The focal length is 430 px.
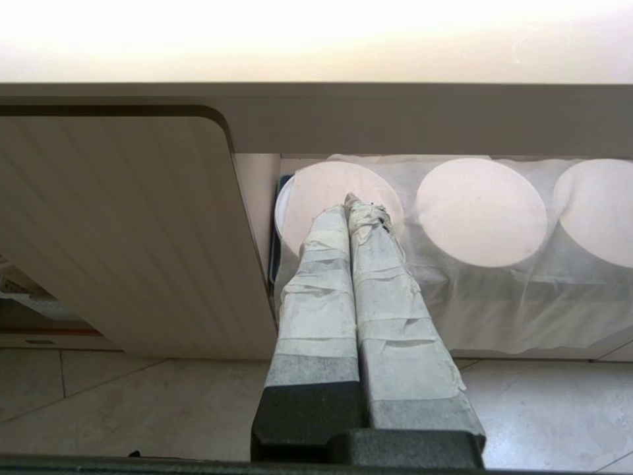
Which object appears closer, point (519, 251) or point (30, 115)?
point (30, 115)

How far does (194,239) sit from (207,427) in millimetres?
664

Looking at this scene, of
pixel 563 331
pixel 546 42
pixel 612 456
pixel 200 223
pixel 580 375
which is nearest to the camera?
pixel 546 42

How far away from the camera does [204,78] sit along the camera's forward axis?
1.208 ft

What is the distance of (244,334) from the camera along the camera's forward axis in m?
0.930

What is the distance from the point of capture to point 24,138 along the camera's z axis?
0.424 metres

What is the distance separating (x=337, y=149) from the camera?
45.2cm

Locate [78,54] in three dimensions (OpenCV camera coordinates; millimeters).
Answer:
(-223, -171, 390)

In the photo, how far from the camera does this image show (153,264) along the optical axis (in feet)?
2.159

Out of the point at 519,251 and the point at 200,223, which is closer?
the point at 200,223

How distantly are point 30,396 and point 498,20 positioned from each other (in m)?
1.317

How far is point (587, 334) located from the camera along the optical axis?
0.885 metres

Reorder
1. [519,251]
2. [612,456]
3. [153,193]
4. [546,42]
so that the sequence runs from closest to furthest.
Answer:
[546,42]
[153,193]
[519,251]
[612,456]

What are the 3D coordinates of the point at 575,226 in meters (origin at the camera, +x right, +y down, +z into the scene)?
(0.473, -0.019, 0.772)

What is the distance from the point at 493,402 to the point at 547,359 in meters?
0.193

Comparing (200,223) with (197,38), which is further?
(200,223)

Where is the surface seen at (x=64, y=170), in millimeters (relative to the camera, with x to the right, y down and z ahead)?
(-283, -74, 466)

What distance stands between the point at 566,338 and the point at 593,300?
16.3 centimetres

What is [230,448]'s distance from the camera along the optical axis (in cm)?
101.8

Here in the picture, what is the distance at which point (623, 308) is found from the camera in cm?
79.5

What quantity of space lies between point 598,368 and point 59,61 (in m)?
1.314

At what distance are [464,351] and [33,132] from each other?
0.976m

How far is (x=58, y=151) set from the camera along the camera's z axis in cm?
44.0
